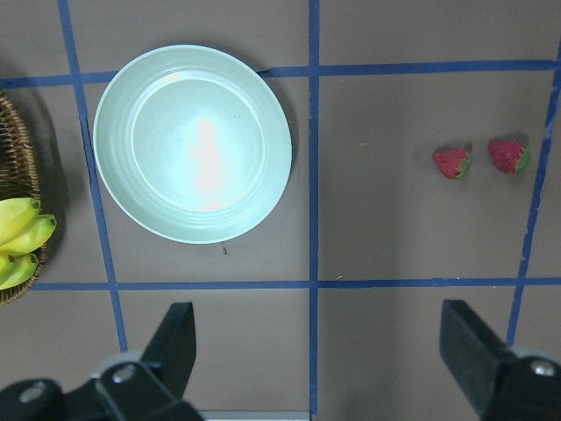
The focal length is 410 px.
(1) The spot at (370, 311) is how far from the camera? Reply in plain English.
Solution: Measured from the camera, the spot at (370, 311) is 0.491 m away.
(2) Tell me the distance between the spot at (370, 311) and the spot at (142, 320). Reply in plain English.
Solution: Going straight from the spot at (370, 311) to the spot at (142, 320) covers 0.277 m.
(3) The spot at (195, 246) closer than the spot at (454, 174)?
Solution: No.
(4) What depth does the camera see the spot at (142, 320) at? Reply in plain English.
Solution: Seen from the camera, the spot at (142, 320) lies at a depth of 0.502 m.
(5) Tell me how far into the scene the spot at (437, 162) sits, measured from the camera. Reply in plain English.
Solution: In this image, the depth of the spot at (437, 162) is roughly 0.417 m.
(6) Find the distance between the spot at (324, 228) and the camera. Reply in plain English.
Solution: The camera sees the spot at (324, 228) at a depth of 0.456 m.
